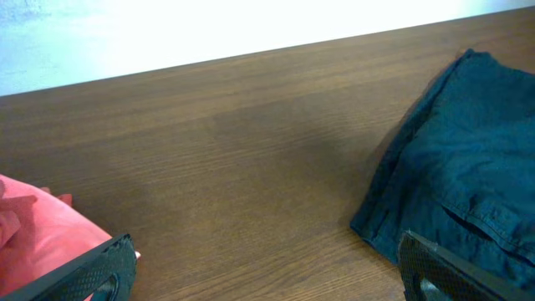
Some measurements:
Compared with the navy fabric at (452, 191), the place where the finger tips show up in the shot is lower.
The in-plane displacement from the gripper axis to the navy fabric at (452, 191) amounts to 9 inches right and 5 inches down.
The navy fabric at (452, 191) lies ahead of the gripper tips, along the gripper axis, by 8 inches.
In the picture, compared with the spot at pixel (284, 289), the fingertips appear higher.
